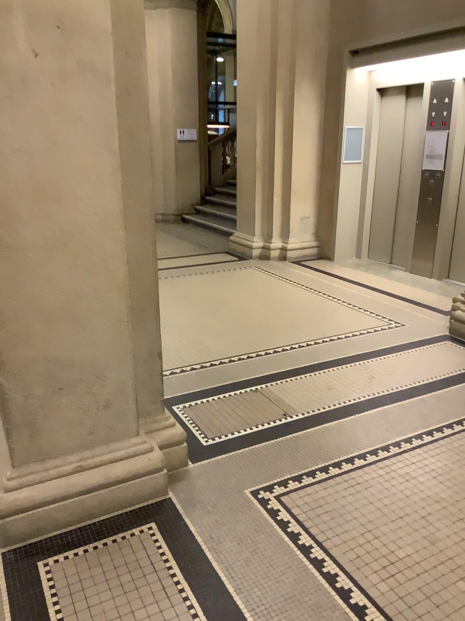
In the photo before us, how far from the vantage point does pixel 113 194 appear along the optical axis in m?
2.10

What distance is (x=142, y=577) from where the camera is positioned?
1933 millimetres

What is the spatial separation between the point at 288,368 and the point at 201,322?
117 centimetres

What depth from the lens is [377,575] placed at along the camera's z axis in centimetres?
194

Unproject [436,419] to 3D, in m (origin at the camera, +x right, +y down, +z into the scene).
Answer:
(1.19, 0.68, 3.00)

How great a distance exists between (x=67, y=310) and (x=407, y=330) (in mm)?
3257

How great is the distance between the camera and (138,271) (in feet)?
7.48

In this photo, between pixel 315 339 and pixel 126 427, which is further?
pixel 315 339

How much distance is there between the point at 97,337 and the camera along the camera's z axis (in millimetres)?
2152

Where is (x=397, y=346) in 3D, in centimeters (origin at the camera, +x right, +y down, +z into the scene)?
(133, 35, 412)

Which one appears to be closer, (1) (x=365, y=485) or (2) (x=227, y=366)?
(1) (x=365, y=485)

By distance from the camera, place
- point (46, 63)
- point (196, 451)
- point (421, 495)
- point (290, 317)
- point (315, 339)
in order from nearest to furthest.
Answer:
1. point (46, 63)
2. point (421, 495)
3. point (196, 451)
4. point (315, 339)
5. point (290, 317)

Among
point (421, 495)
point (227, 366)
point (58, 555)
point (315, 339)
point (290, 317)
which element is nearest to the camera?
point (58, 555)

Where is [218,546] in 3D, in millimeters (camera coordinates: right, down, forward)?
(-55, 975, 2076)

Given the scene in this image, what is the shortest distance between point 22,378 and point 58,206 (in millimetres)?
697

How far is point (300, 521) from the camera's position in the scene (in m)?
2.21

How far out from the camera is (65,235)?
198 cm

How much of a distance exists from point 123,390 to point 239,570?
2.85 ft

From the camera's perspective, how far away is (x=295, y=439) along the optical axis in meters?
2.85

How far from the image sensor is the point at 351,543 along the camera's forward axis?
2.09 m

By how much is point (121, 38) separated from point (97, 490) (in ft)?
6.09

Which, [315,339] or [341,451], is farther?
[315,339]

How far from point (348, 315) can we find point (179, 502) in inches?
116
